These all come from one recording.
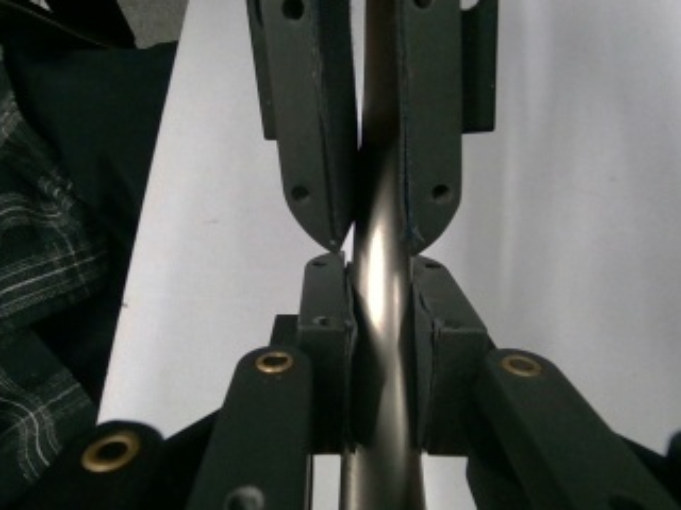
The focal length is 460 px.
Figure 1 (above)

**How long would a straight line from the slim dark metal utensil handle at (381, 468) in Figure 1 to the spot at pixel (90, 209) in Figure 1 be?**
It comes to 27.3 centimetres.

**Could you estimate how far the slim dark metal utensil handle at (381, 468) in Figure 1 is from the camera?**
Somewhere near 7.0 centimetres.

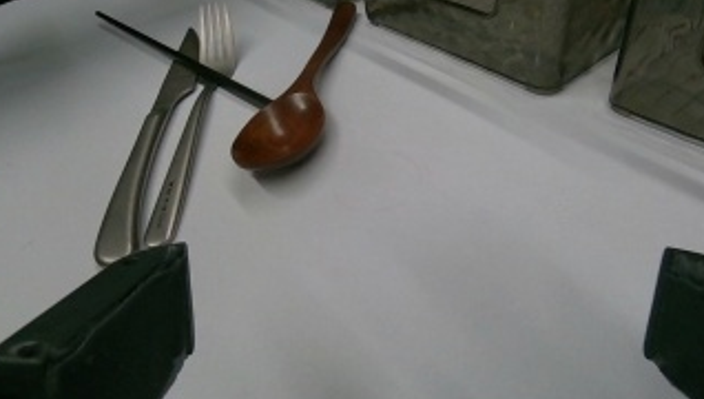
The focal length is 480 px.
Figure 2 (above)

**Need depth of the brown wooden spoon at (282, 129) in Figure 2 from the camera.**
I'd say 22.7 centimetres.

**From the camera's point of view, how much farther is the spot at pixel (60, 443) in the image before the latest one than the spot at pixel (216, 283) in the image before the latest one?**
Depth difference is 7.8 centimetres.

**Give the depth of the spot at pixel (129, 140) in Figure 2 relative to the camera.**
Somewhere near 27.6 centimetres.

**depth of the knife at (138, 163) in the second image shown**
The knife at (138, 163) in the second image shown sits about 25.1 centimetres away.

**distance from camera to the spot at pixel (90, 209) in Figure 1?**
The camera is 28.1 centimetres from the spot at pixel (90, 209) in Figure 1.

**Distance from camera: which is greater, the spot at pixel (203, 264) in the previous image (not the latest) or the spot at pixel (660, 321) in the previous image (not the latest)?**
Farther: the spot at pixel (203, 264) in the previous image (not the latest)

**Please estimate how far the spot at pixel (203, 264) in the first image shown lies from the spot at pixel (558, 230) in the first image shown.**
They're about 12.5 centimetres apart.

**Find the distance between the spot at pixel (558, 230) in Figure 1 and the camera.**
Approximately 15.4 centimetres.

